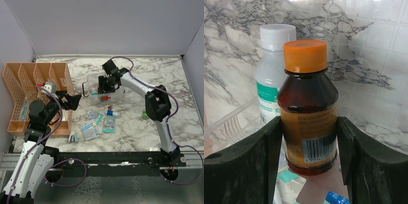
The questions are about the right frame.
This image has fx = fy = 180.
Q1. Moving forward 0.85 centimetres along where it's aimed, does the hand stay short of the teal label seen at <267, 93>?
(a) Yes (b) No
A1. (a) Yes

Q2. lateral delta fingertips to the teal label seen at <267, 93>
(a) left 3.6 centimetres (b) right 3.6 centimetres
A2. (a) left 3.6 centimetres

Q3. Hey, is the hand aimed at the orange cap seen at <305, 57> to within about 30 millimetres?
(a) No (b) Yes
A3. (a) No

